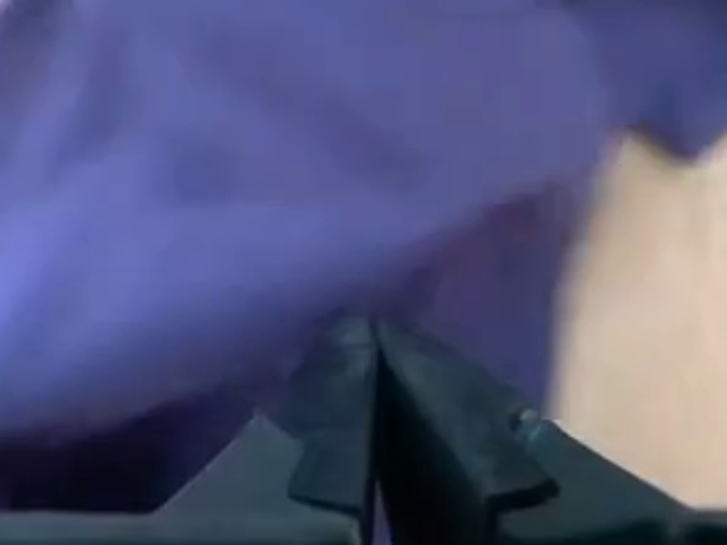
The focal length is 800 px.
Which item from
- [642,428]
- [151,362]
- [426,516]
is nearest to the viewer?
[426,516]

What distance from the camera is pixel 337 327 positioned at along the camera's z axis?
9.9 cm

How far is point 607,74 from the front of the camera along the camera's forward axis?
179 mm

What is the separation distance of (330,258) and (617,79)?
92 mm

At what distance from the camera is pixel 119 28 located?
0.141 meters

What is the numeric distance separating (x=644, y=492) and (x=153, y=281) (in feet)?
0.276

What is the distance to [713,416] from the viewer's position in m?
0.162

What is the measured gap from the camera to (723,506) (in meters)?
0.156

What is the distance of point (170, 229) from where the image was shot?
13.0 centimetres

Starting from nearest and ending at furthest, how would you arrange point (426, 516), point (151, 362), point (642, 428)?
point (426, 516) < point (151, 362) < point (642, 428)

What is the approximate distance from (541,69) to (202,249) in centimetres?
6.9

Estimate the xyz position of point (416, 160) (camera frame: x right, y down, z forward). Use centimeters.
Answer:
(0.9, -1.9, 13.4)

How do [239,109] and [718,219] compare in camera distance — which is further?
[718,219]

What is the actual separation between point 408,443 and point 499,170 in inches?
2.65

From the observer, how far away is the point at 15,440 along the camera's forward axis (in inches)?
5.04

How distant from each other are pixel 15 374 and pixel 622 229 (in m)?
0.126

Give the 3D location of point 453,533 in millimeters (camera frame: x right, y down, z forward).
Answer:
(8, 22, 71)

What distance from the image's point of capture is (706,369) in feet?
0.539

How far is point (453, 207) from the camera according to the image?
131mm

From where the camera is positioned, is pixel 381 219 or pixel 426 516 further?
pixel 381 219

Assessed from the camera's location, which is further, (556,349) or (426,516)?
(556,349)

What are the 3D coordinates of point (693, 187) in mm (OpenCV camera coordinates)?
(70, -18, 176)

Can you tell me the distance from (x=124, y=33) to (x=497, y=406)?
3.98 inches
